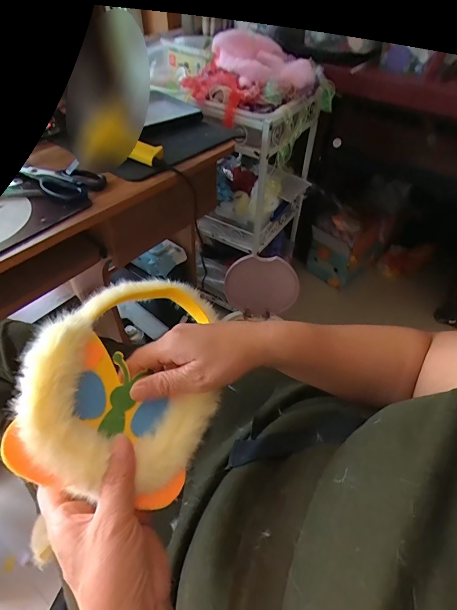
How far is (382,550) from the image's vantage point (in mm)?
182

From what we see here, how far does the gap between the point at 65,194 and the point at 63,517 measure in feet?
1.342

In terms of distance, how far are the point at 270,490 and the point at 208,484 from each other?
0.278ft

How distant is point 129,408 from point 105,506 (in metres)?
0.076

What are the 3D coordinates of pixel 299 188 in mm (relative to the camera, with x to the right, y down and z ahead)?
(219, -358, 1052)

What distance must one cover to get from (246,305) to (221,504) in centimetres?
60.3

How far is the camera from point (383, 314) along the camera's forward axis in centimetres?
150.5

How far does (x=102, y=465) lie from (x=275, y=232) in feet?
3.133

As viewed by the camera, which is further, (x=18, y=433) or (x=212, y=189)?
(x=212, y=189)

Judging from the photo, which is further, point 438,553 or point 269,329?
point 269,329

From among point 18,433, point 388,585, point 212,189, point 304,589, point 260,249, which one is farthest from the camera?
point 260,249

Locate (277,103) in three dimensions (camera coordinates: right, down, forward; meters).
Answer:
(0.113, -0.460, 0.785)

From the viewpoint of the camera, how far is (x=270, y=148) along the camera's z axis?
809 millimetres

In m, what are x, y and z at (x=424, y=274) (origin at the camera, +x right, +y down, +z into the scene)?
(0.773, -0.122, 1.348)

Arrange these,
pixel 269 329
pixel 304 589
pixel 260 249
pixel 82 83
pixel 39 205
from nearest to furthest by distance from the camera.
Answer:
pixel 304 589 < pixel 269 329 < pixel 39 205 < pixel 82 83 < pixel 260 249

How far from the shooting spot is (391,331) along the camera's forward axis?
13.36 inches

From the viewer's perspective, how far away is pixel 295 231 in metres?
1.260

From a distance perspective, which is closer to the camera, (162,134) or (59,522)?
(59,522)

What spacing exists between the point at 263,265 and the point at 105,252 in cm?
36.0

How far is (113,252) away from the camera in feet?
1.898

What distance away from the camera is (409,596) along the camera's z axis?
167mm

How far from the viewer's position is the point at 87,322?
0.960 ft

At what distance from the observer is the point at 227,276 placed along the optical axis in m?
0.843
